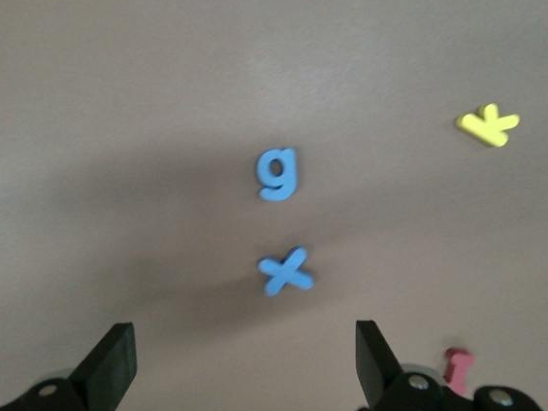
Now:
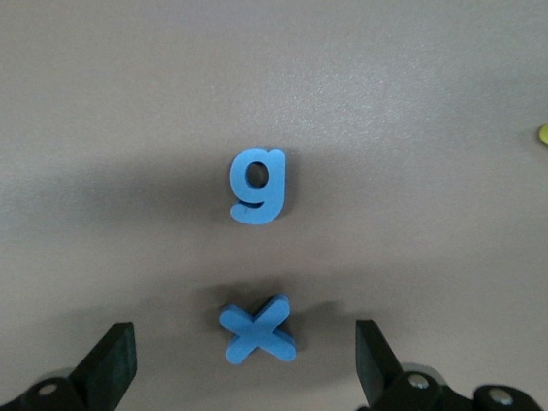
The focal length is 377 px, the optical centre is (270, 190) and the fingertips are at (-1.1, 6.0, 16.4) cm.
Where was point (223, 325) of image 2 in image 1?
[261, 271]
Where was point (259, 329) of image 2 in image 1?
[286, 270]
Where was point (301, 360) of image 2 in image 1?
[317, 287]
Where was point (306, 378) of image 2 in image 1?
[321, 299]
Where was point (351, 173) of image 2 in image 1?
[339, 159]
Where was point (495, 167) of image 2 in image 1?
[430, 146]
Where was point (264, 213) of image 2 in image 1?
[283, 192]
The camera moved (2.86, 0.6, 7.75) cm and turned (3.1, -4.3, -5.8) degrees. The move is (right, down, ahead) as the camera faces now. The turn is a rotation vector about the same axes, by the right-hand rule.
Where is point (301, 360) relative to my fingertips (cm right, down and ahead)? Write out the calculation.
In image 1: (317, 287)
Lens distortion: small
Without the rotation = (317, 287) rotated by (-3.1, 4.3, 5.8) degrees = (336, 316)
Disparity in y = 316 - 360 = -44 px
Pixels from centre = 316 - 190 = 126 px
Depth = (focal length · move down - pixels from centre · move ahead) / disparity = (377 · 0.6 - 126 · 7.75) / (-44) = (226.2 - 976.5) / (-44) = -750.3 / (-44) = 17.1 cm
Right of the camera = (x - centre x) · depth / focal length = (301 - 270) · 17.1 / 377 = 1.4 cm
Down from the camera = (y - centre y) · depth / focal length = (360 - 190) · 17.1 / 377 = 7.7 cm
Offset = (right, down, depth) - fingertips = (1.4, 7.7, 17.1) - (-1.1, 6.0, 16.4) = (2.5, 1.7, 0.7) cm
Would closing now pinch that exact spot? no
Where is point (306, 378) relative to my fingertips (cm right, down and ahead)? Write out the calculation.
In image 1: (321, 299)
Lens distortion: small
Without the rotation = (321, 299) rotated by (-3.1, 4.3, 5.8) degrees = (339, 329)
Disparity in y = 329 - 378 = -49 px
Pixels from centre = 329 - 190 = 139 px
Depth = (focal length · move down - pixels from centre · move ahead) / disparity = (377 · 0.6 - 139 · 7.75) / (-49) = (226.2 - 1077.25) / (-49) = -851.05 / (-49) = 17.4 cm
Right of the camera = (x - centre x) · depth / focal length = (306 - 270) · 17.4 / 377 = 1.7 cm
Down from the camera = (y - centre y) · depth / focal length = (378 - 190) · 17.4 / 377 = 8.7 cm
Offset = (right, down, depth) - fingertips = (1.7, 8.7, 17.4) - (-1.1, 6.0, 16.4) = (2.8, 2.7, 1.0) cm
Would closing now pinch that exact spot? no
